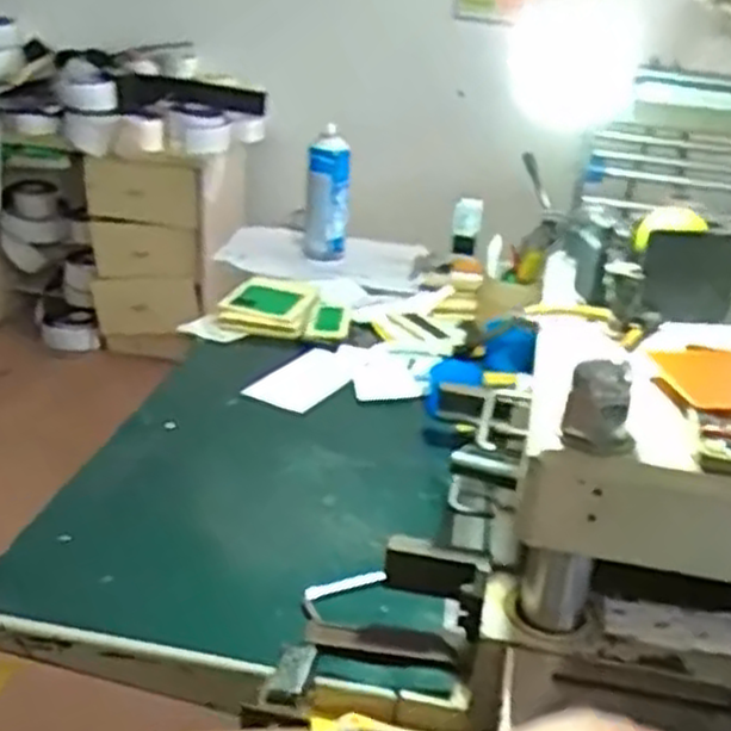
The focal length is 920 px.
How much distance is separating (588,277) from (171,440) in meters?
0.48

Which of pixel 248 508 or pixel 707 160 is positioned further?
pixel 707 160

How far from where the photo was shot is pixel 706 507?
555 millimetres

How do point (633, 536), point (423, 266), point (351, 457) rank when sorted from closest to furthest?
point (633, 536), point (351, 457), point (423, 266)

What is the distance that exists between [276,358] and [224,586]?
475 millimetres

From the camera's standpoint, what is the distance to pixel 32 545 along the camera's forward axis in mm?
809

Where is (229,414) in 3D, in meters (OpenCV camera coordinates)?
(-0.156, 0.057, 1.061)

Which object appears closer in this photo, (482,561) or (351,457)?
(482,561)

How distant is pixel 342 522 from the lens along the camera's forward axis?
2.843 ft

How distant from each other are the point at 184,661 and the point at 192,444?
341 millimetres

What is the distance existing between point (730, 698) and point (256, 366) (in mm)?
736

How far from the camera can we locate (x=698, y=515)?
558 mm

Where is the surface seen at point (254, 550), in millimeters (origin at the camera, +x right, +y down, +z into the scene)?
(-100, 166, 816)

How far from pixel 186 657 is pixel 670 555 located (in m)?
0.37

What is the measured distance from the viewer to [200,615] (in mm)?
750

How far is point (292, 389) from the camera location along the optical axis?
1134mm

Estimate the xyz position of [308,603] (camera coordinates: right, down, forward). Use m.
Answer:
(-0.047, 0.196, 0.742)

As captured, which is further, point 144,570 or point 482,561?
point 144,570

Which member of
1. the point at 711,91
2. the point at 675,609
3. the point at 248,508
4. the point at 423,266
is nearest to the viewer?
the point at 675,609

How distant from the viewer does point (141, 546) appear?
32.04 inches

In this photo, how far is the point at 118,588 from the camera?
2.549 feet

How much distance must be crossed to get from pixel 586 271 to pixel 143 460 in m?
0.48

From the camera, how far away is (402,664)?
684 millimetres
